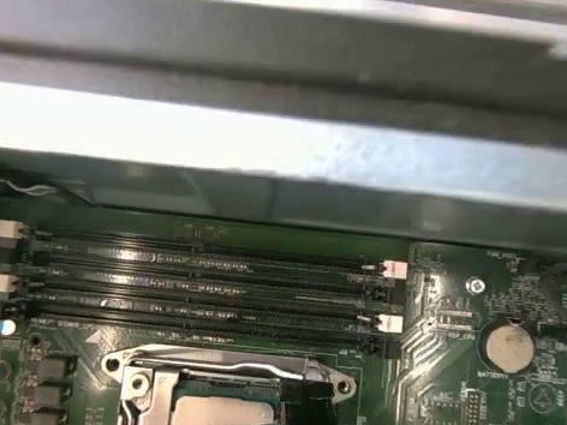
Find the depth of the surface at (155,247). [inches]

7.6

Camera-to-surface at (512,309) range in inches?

8.0

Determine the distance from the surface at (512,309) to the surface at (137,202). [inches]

6.4

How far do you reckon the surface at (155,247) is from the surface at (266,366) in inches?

2.6

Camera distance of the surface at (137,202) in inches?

7.6

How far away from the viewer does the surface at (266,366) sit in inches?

7.5

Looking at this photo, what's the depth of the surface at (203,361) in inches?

7.4

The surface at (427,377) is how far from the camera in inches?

7.7

